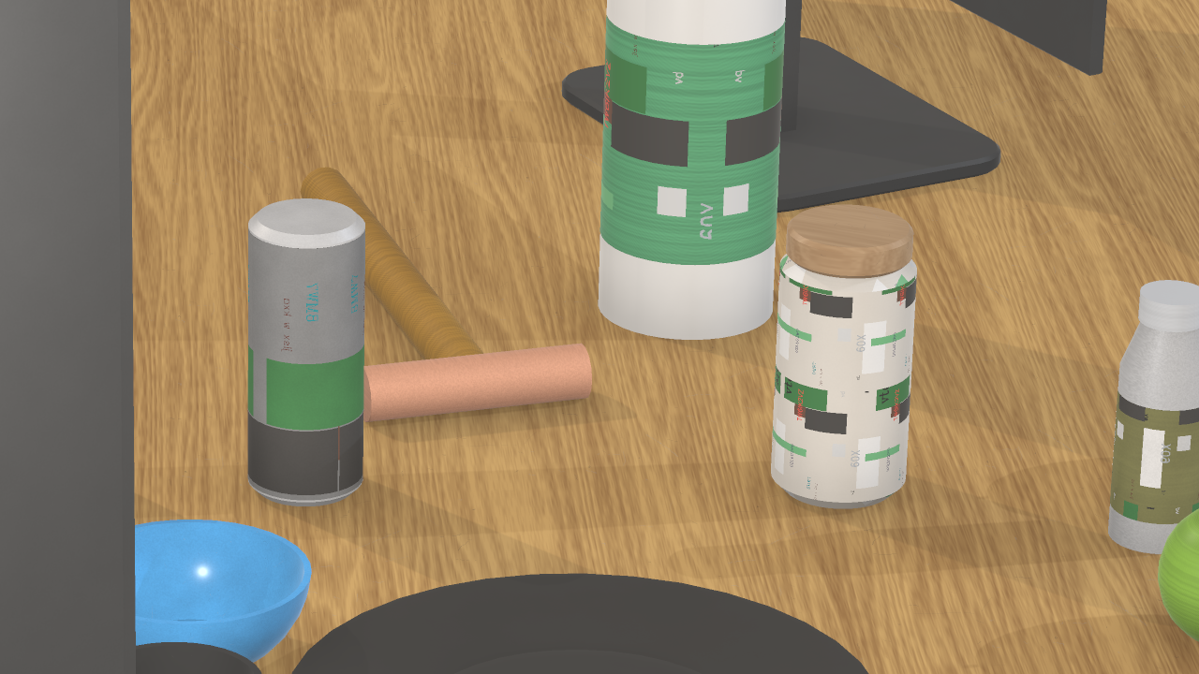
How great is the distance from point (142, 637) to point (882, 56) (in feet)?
2.994

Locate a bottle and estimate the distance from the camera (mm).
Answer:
[1157,420], 2345 mm

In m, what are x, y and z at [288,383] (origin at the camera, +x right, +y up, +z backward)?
(-0.141, -0.021, -2.365)

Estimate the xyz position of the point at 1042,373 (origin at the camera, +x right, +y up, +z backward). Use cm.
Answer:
(21.7, -1.8, -256.0)

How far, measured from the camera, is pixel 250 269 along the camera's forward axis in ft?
7.747

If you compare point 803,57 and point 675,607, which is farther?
point 803,57

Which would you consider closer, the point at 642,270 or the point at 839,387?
the point at 839,387

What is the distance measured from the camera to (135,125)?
2.844 m

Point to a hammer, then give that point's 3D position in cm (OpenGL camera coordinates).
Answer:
(443, 339), at (-7.5, -0.1, -251.8)

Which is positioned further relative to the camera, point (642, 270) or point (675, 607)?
point (642, 270)

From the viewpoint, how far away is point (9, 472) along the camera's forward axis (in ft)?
6.100

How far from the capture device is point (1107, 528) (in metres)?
2.394

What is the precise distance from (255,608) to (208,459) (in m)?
0.187

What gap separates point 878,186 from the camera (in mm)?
2774

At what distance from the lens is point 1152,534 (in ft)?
7.764

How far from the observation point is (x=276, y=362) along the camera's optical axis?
93.05 inches

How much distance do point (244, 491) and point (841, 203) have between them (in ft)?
1.587

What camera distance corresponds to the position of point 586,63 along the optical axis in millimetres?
2957

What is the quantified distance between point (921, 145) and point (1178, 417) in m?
0.504
